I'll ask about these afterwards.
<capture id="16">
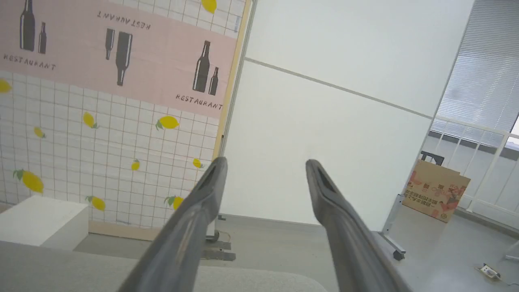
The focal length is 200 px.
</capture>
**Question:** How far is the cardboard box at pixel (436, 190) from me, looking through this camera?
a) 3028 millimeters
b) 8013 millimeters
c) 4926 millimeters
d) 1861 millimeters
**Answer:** d) 1861 millimeters

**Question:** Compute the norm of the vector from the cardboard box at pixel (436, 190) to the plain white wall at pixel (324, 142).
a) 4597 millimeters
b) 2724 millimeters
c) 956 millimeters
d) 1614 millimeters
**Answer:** d) 1614 millimeters

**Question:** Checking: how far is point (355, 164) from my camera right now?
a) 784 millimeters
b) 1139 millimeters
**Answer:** b) 1139 millimeters

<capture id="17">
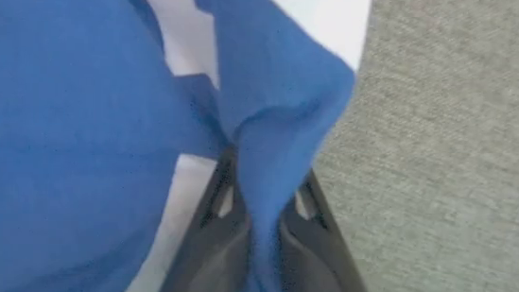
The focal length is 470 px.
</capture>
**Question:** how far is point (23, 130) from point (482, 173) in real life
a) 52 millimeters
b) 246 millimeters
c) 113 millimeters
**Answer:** c) 113 millimeters

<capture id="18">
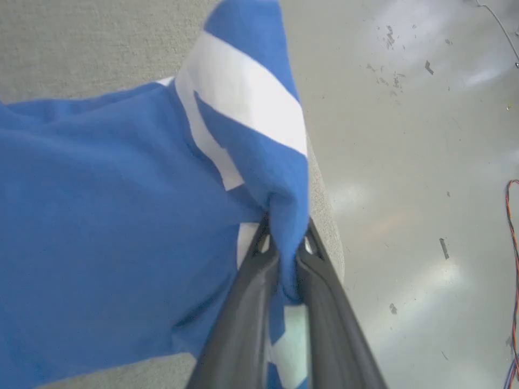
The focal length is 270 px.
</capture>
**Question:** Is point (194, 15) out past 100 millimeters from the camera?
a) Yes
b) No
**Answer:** a) Yes

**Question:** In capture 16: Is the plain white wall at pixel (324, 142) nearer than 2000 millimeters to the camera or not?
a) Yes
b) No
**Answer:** a) Yes

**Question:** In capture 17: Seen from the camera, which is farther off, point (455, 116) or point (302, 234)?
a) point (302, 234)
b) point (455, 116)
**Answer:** b) point (455, 116)

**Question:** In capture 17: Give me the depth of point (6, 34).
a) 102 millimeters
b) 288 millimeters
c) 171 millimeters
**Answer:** a) 102 millimeters

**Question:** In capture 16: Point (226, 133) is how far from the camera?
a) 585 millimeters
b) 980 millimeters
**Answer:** b) 980 millimeters

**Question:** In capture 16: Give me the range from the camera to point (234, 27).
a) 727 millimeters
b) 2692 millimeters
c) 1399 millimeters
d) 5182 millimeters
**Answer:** a) 727 millimeters

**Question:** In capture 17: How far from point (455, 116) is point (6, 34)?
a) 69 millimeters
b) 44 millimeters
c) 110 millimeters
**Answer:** c) 110 millimeters

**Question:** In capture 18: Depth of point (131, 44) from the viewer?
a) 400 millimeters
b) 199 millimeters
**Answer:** b) 199 millimeters

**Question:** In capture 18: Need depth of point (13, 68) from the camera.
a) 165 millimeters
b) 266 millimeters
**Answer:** a) 165 millimeters

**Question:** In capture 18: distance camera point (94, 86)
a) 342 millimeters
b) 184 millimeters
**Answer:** b) 184 millimeters

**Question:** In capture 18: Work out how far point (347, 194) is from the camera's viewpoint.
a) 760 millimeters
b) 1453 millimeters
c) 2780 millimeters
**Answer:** a) 760 millimeters

